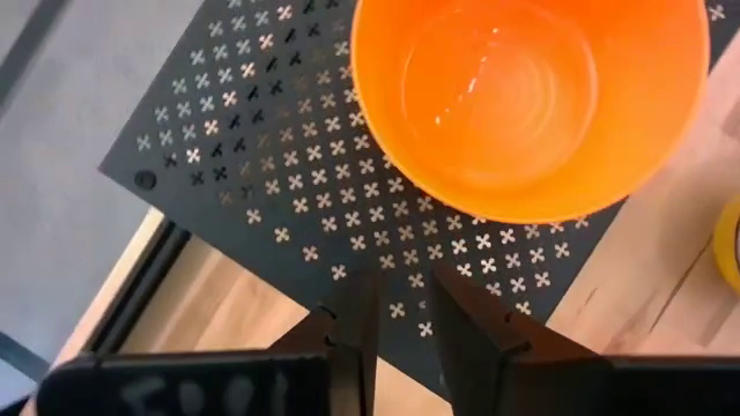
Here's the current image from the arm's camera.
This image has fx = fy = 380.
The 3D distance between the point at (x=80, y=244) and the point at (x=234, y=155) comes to 138cm.
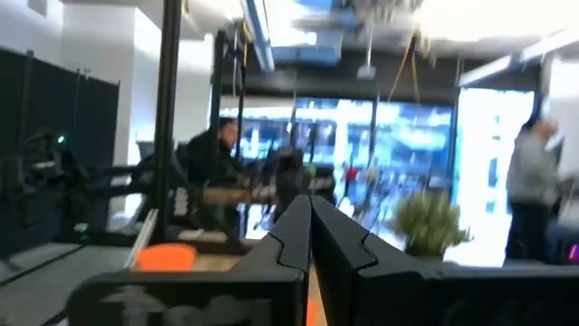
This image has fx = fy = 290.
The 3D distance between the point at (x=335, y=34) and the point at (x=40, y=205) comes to 364cm.
